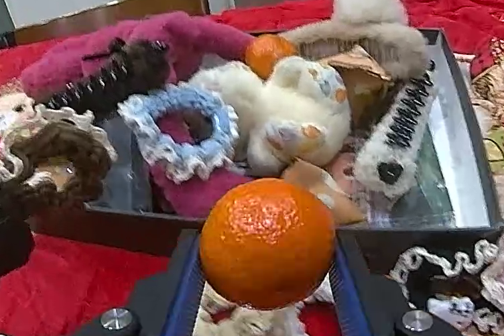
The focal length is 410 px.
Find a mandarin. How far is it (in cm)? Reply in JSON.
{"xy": [267, 235], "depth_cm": 10.1}
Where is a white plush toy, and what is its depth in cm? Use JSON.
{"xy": [297, 114], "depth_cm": 23.7}
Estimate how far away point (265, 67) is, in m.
0.282
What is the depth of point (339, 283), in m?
0.100
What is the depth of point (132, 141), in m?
0.234
